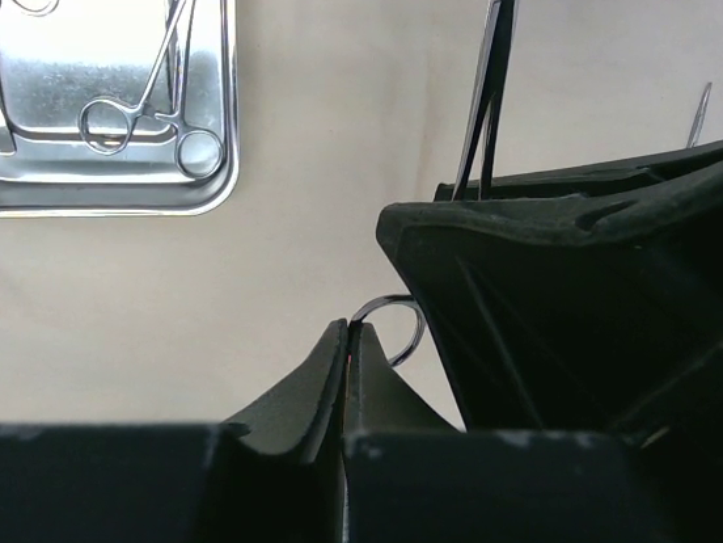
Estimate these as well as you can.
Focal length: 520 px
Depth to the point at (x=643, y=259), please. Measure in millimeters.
That's 70 mm.
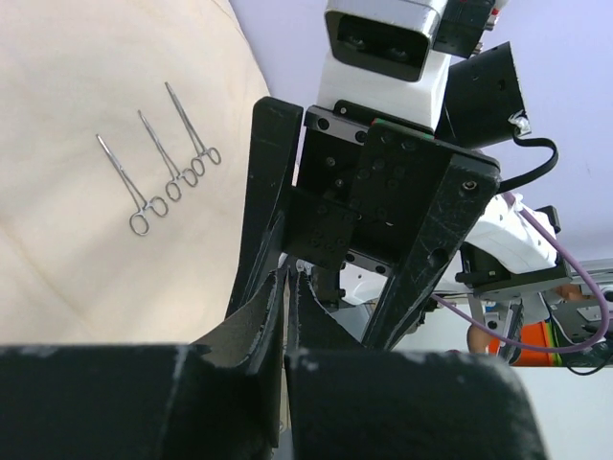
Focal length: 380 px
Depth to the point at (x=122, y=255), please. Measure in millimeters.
That's 435 mm.
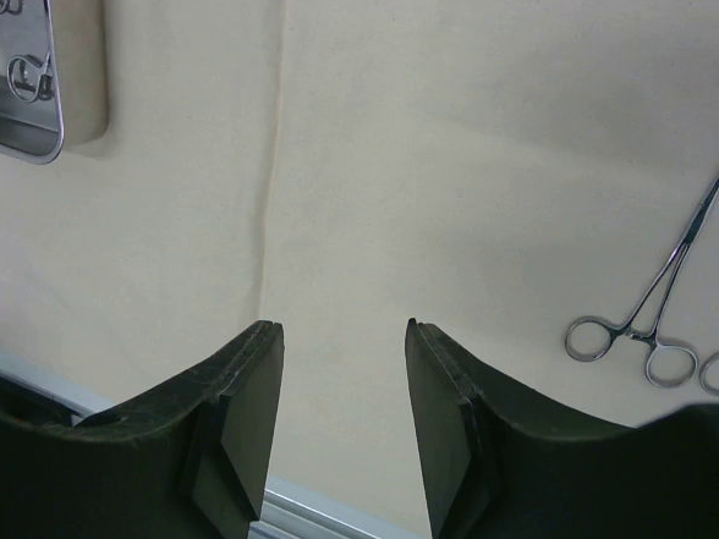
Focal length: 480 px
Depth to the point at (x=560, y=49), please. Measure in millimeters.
That's 221 mm.
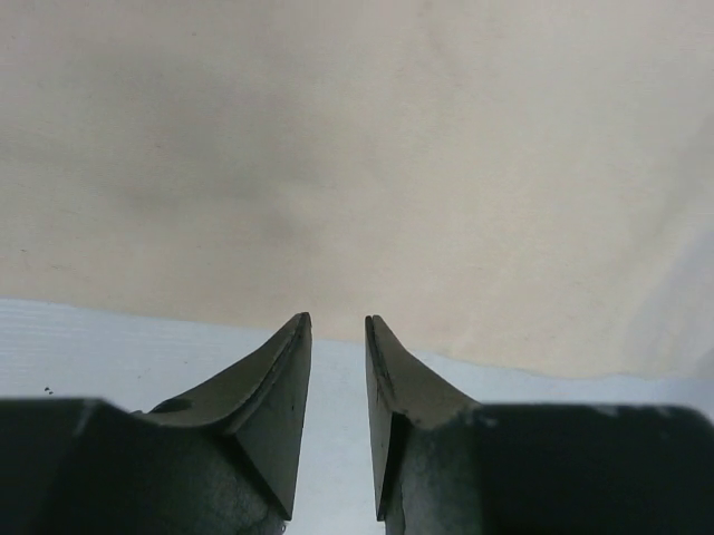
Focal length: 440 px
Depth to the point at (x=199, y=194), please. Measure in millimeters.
That's 179 mm.
